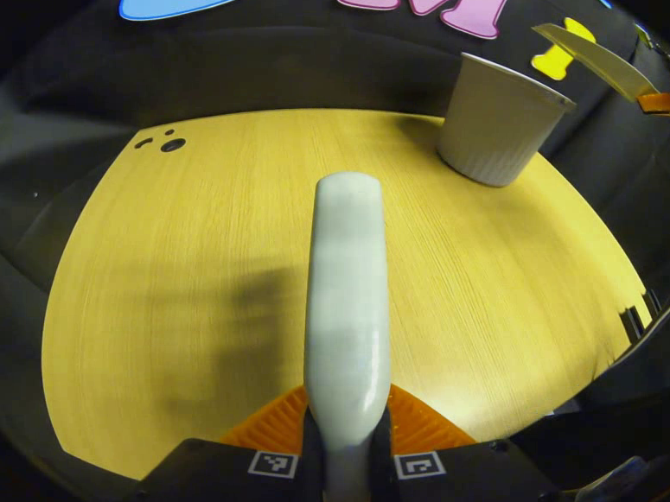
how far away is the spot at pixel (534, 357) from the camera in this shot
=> 0.241 metres.
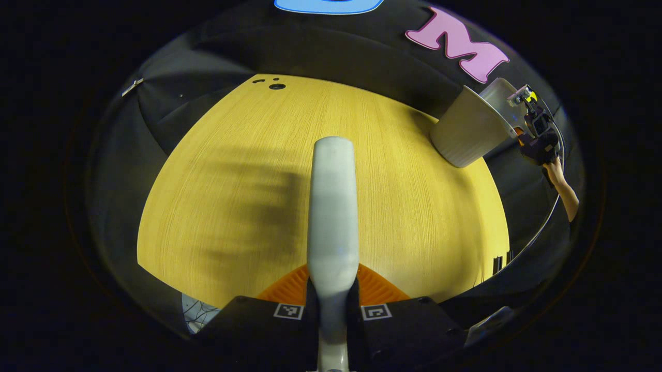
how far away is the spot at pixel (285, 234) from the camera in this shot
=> 0.218 metres.
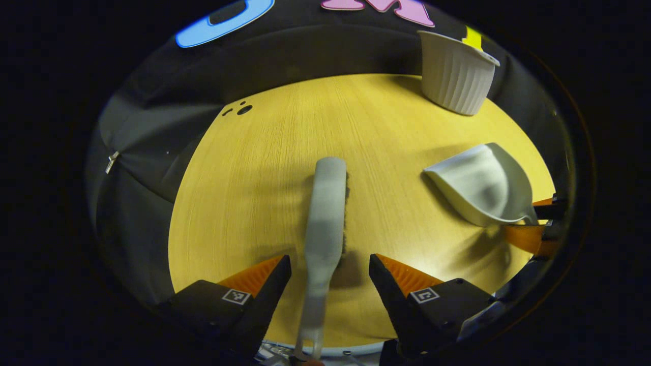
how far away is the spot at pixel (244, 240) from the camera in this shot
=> 0.218 metres.
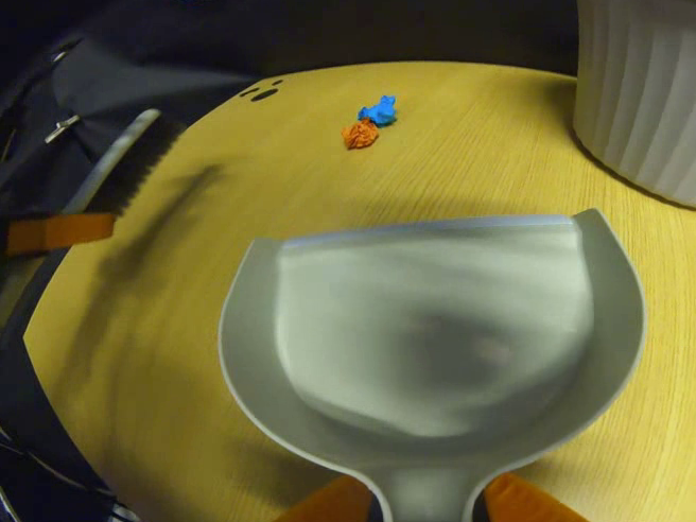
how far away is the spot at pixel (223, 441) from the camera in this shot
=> 0.174 metres.
